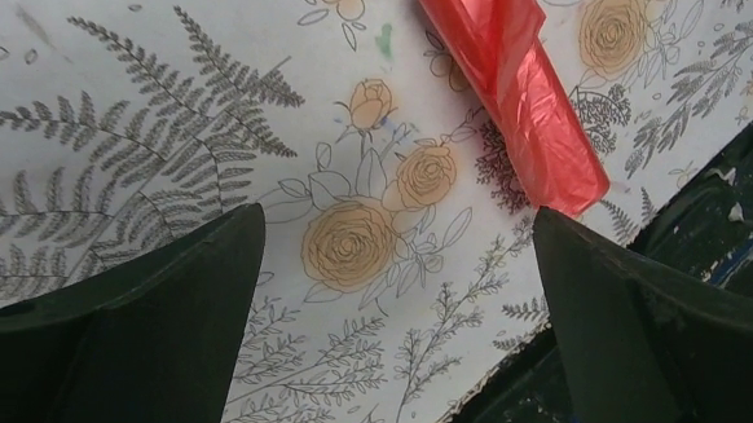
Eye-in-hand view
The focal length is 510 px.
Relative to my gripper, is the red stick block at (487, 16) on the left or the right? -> right
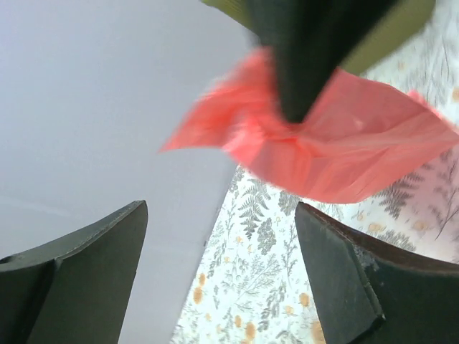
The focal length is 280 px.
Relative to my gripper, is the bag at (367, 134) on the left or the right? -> right
